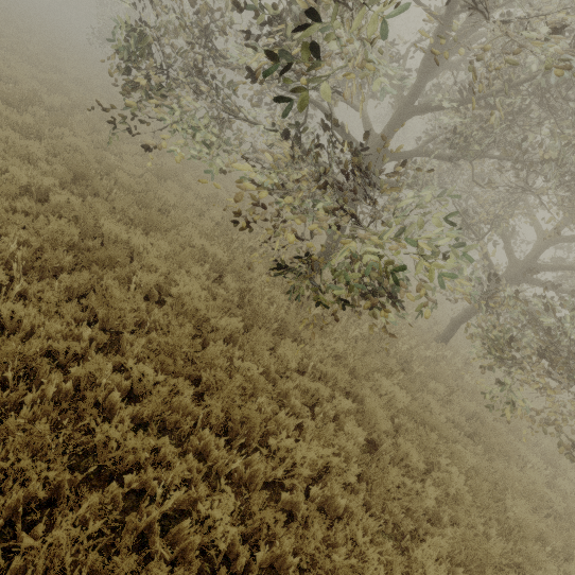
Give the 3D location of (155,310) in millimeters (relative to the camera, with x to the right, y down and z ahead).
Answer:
(-2221, 381, 5658)

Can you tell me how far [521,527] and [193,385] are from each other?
5.88 metres

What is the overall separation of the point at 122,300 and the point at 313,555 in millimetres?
4142

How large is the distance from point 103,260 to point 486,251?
10272mm

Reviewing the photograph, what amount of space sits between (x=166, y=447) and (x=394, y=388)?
5011 mm

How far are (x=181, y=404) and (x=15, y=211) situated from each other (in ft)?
16.3

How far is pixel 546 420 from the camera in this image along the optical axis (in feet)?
23.9

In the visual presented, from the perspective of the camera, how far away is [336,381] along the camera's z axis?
7.24 metres

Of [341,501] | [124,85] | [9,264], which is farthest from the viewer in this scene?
[124,85]

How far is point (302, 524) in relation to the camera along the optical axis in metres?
3.86

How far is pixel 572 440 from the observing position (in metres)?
6.91

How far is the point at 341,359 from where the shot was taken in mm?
7660

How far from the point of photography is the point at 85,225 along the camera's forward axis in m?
6.57

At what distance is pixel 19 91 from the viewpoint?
11.1 metres

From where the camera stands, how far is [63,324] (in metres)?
4.47

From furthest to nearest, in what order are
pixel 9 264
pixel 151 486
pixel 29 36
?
pixel 29 36
pixel 9 264
pixel 151 486

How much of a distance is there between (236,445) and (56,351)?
8.43 ft

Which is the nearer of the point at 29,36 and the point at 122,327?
the point at 122,327

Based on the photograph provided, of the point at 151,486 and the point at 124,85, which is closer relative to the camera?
the point at 151,486

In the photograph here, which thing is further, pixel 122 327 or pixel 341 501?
pixel 122 327

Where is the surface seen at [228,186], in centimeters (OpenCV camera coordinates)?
(-277, -473, 1575)

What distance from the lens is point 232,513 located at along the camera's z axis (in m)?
3.53

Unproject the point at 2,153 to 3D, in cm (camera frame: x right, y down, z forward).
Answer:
(-634, -298, 741)
